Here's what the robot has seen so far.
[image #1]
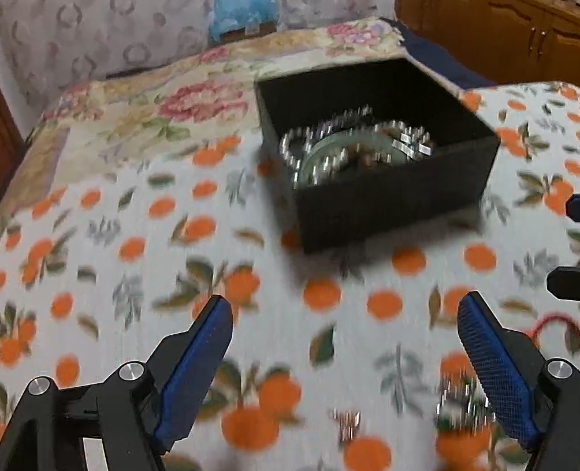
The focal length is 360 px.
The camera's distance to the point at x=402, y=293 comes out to 187 millimetres.
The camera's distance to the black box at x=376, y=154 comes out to 227 millimetres.
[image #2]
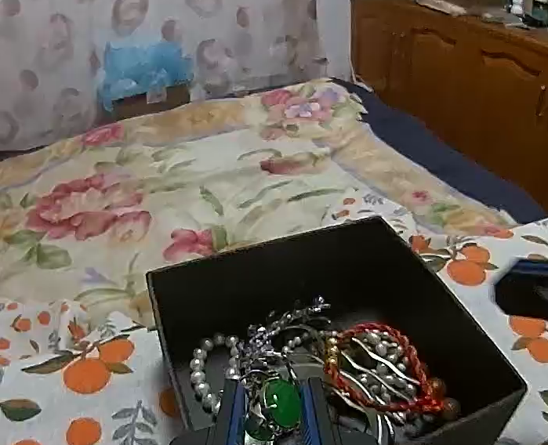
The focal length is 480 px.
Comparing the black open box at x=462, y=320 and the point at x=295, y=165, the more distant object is the point at x=295, y=165.
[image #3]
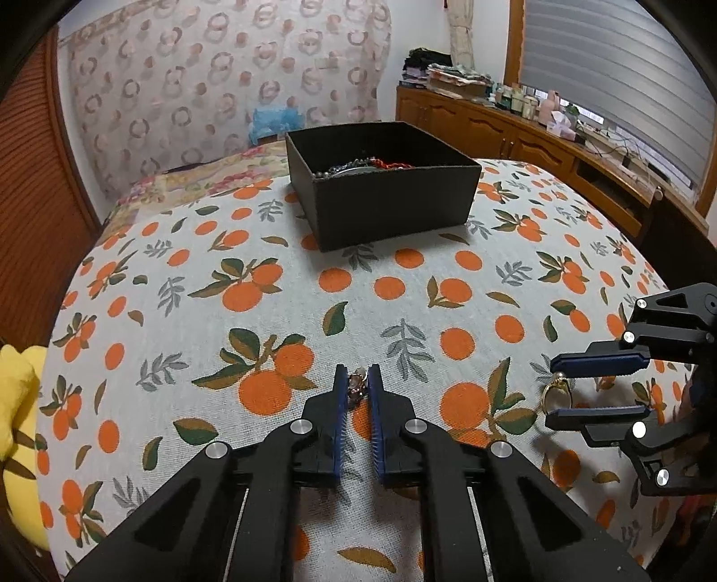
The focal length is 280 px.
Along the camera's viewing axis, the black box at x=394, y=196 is 172 millimetres out.
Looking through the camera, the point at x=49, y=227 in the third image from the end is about 257 millimetres away.
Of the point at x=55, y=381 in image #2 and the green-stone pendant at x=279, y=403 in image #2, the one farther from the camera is the point at x=55, y=381 in image #2.
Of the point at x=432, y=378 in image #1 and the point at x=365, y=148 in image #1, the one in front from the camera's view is the point at x=432, y=378 in image #1.
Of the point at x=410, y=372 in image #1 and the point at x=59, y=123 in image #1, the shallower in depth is the point at x=410, y=372 in image #1.
